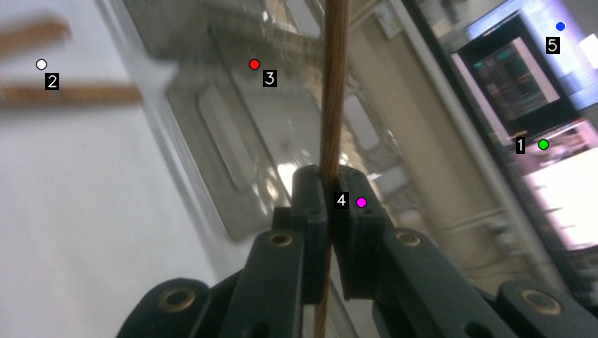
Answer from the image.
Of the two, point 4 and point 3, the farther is point 3.
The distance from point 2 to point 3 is sixteen centimetres.
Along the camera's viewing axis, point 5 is two hundred thirty-five centimetres out.
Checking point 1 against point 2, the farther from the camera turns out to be point 1.
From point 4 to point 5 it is three hundred twenty-two centimetres.
